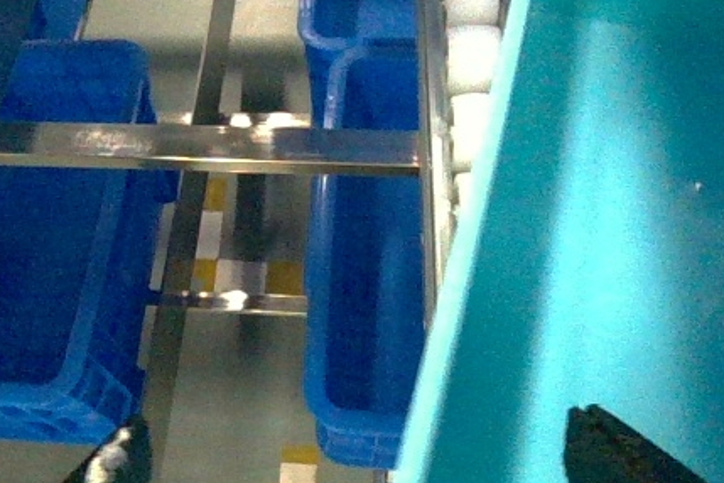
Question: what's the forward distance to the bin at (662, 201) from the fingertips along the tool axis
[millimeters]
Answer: 135

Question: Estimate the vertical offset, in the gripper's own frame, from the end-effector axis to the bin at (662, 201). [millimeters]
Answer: 23 down

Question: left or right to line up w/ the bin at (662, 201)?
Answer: right

